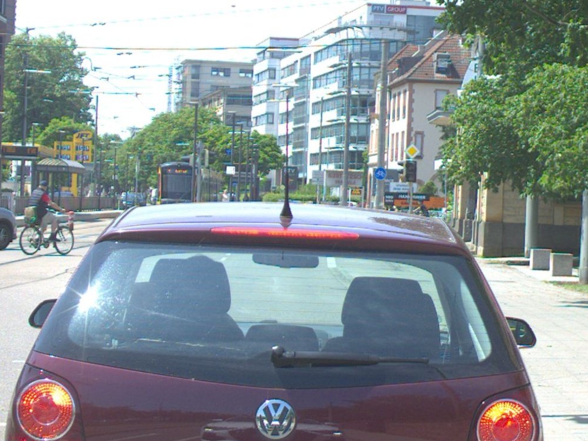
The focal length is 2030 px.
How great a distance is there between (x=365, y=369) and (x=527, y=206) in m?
53.6

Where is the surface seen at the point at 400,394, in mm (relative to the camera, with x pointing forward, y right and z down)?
(5299, 279, 450)

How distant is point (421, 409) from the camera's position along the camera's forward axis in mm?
5391

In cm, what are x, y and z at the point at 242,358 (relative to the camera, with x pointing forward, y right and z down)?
(677, -17, 45)

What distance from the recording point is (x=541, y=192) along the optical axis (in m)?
51.1

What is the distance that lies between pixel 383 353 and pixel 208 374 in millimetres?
587

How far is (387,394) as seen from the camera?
5.36m

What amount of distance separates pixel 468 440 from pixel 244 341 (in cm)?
124

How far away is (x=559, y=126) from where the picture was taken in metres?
42.3

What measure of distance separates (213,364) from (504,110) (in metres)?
45.3

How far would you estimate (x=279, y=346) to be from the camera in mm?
5776

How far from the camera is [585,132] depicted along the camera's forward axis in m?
40.3

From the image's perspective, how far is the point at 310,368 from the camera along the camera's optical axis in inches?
229

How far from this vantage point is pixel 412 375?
5821 mm

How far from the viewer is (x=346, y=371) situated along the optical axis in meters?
5.43

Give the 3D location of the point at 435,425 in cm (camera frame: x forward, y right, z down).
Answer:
(540, 38, 54)
